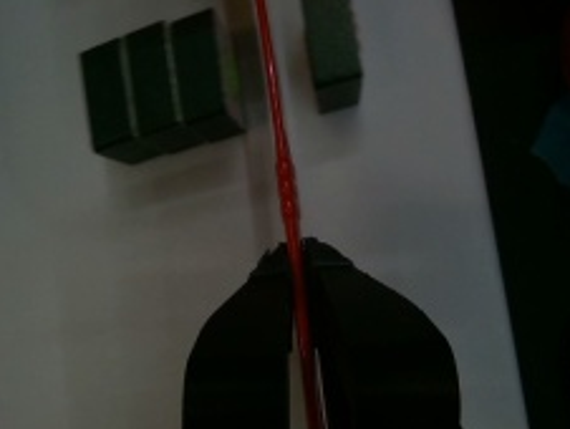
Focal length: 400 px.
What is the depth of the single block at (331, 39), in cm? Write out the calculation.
Physical span ≈ 2.0 cm
Endpoints: (305, 44), (357, 36)
Span in the image = √((357 − 305)² + (44 − 36)²) = 53 px
Depth = focal length × physical span / span in the image = 400 × 2.0 / 53 = 15.1 cm
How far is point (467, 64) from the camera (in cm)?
18.7
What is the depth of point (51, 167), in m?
0.216
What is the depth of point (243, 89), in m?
0.201
